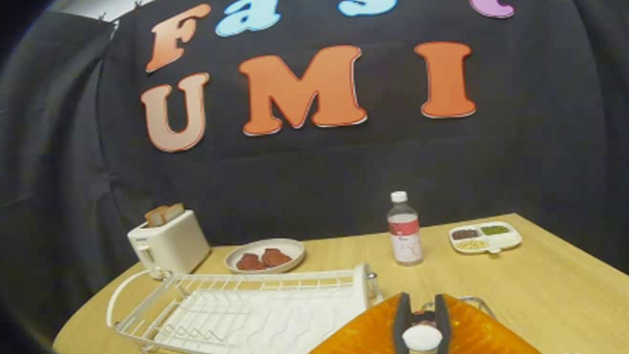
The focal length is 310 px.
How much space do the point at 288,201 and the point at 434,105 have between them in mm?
505

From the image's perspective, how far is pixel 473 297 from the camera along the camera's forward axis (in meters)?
0.411

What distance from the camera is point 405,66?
2.524 ft

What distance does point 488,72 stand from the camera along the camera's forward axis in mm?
725

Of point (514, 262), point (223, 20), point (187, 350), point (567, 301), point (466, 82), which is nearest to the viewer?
point (567, 301)

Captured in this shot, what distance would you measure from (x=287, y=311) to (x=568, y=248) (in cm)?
58.1

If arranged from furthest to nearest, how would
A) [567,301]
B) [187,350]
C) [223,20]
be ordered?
[223,20] > [187,350] > [567,301]

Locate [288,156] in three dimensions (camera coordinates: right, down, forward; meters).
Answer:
(-0.074, -0.066, 0.867)

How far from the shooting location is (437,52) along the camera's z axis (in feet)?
2.447

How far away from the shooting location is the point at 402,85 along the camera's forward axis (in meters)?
0.778

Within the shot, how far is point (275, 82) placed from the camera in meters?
0.843

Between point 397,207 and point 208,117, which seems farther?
point 208,117

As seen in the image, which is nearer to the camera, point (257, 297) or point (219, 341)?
point (219, 341)

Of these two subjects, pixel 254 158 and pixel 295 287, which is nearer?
pixel 295 287

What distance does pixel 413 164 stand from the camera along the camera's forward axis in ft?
2.644

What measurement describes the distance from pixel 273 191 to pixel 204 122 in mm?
323

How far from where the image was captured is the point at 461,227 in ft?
2.318

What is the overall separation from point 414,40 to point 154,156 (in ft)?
2.966

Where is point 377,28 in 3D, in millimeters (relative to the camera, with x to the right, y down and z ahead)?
(143, -475, 768)

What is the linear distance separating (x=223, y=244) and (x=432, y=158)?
70.4 cm

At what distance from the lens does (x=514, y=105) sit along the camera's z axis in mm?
722

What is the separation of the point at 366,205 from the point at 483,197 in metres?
0.334

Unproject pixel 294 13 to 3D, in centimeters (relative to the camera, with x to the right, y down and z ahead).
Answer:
(-9.8, -54.0, 80.6)
